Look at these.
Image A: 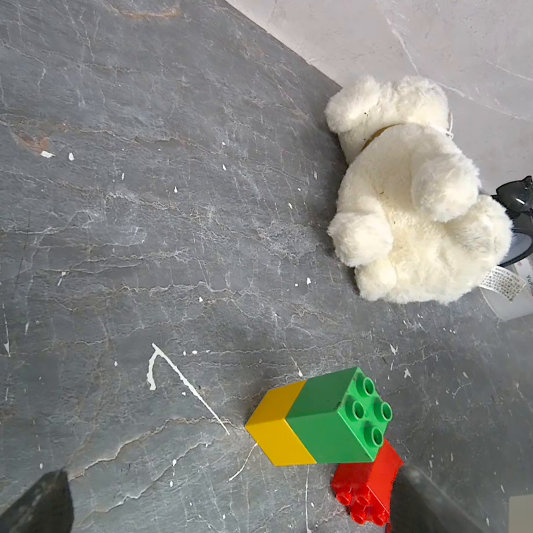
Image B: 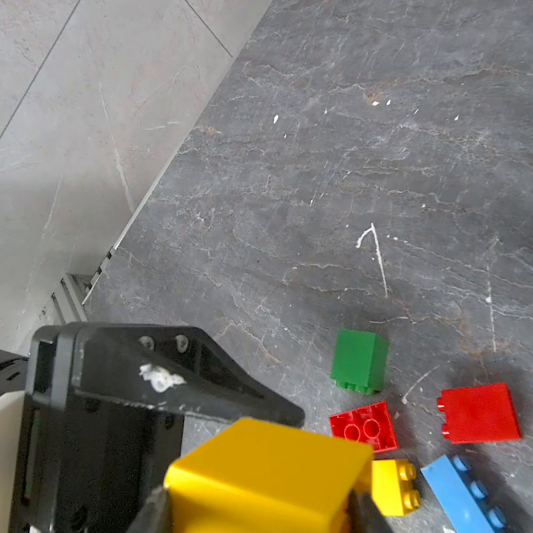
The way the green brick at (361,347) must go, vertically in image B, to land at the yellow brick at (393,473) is down.
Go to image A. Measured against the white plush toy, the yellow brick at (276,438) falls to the left in the image.
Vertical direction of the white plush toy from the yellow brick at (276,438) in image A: up
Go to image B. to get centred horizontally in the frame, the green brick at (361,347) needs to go left.
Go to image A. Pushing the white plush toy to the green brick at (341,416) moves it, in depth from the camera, closer
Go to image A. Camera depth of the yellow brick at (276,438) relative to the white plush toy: closer.
